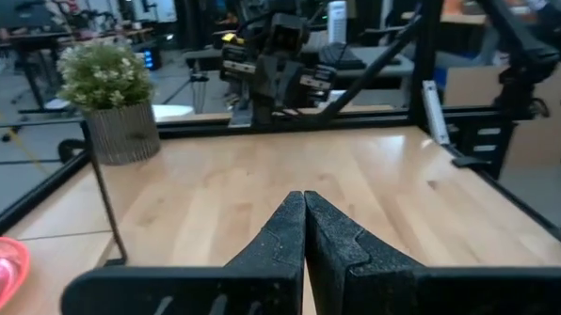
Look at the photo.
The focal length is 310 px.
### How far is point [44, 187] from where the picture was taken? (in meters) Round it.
About 0.50 m.

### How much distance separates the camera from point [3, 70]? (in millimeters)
About 3921 mm.

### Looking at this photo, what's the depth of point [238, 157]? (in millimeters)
About 607 mm.

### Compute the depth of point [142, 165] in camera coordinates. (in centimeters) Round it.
About 59 cm.

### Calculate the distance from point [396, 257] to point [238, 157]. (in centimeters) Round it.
About 56 cm.

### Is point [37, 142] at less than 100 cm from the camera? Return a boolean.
False

